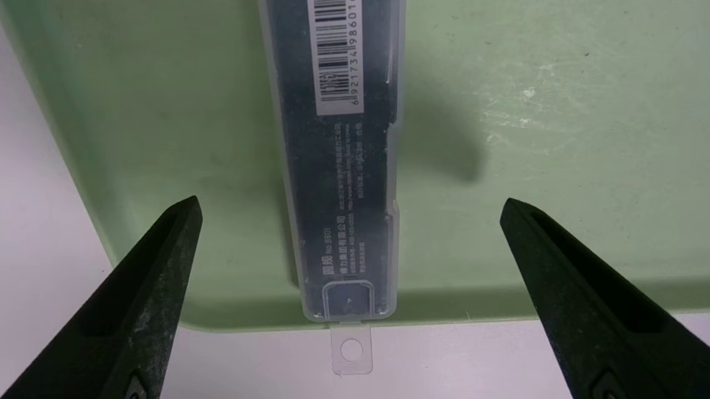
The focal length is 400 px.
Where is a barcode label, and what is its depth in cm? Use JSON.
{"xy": [345, 35], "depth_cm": 10.1}
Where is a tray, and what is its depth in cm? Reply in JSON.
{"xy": [561, 89], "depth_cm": 12.2}
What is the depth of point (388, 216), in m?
0.129
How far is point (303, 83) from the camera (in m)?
0.108
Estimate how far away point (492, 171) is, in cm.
13.7
